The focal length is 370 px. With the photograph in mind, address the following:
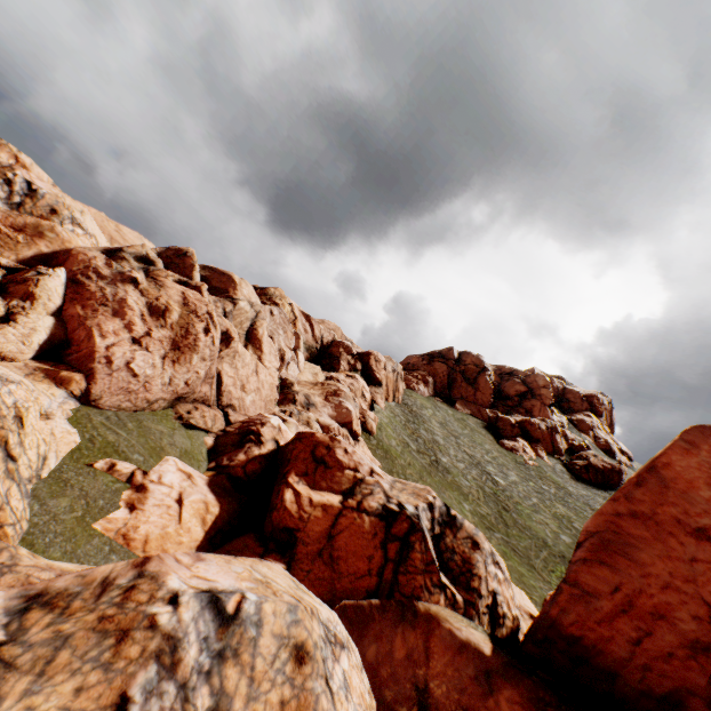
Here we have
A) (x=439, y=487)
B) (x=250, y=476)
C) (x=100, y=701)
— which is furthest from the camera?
(x=439, y=487)

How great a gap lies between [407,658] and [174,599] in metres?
7.16

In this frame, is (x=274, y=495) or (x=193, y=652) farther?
(x=274, y=495)

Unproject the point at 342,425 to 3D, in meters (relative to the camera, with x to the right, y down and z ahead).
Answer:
(-1.05, 5.60, 29.06)

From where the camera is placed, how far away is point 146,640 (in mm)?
4898

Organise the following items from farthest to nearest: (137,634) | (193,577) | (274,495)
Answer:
(274,495) → (193,577) → (137,634)

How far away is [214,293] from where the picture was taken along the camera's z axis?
22.6 m

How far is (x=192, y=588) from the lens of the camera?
594 centimetres

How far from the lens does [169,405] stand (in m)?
15.8

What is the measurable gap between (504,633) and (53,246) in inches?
997

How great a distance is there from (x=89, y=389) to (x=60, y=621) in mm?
10448

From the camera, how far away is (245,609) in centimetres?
610

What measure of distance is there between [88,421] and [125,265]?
8.74 metres

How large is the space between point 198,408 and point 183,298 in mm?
5640

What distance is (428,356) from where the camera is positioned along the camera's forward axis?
69.2 meters

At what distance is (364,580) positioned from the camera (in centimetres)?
1247

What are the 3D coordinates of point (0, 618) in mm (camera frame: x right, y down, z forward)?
(-4704, 3495, 4838)

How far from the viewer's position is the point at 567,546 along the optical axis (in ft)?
109

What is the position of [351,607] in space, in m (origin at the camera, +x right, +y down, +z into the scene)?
(-0.12, 7.44, 10.82)

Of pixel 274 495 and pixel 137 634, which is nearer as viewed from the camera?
pixel 137 634

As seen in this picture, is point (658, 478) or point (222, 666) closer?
point (222, 666)

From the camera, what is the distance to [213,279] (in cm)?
2340

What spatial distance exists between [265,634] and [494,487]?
38.5m
